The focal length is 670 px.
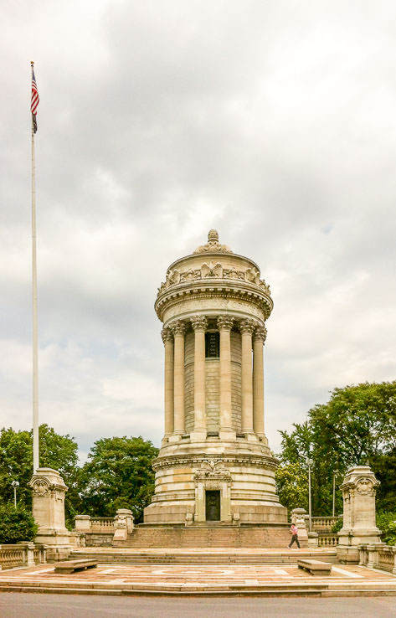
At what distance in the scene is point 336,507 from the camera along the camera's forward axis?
76562mm

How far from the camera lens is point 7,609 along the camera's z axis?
651 inches

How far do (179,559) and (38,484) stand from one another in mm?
8598

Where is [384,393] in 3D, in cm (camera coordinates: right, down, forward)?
(1688, 769, 6097)

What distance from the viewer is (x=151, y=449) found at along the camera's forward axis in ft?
251

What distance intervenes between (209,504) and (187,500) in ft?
8.99

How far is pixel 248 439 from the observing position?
5475 centimetres

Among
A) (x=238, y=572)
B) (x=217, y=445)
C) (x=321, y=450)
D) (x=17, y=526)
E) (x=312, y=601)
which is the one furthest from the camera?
(x=321, y=450)

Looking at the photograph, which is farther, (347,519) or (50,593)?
(347,519)

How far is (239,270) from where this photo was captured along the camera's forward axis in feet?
192

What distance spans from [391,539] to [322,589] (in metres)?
13.3

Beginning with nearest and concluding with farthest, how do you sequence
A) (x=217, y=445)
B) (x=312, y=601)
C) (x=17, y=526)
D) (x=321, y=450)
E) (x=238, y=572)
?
(x=312, y=601)
(x=238, y=572)
(x=17, y=526)
(x=217, y=445)
(x=321, y=450)

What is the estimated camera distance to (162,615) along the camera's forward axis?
1545 cm

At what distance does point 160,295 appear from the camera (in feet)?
195

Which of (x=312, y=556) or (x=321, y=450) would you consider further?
(x=321, y=450)

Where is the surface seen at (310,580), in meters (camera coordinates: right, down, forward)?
(3.81, 9.22, 22.88)

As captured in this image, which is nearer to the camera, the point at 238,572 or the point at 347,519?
the point at 238,572

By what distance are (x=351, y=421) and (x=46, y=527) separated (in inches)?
1375

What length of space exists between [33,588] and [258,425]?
37.2 metres

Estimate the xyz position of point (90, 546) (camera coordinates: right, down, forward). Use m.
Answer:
(-7.15, 15.72, 44.66)

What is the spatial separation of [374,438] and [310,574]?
38.1 metres

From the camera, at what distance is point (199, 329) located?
55.9m

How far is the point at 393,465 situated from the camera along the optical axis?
2292 inches
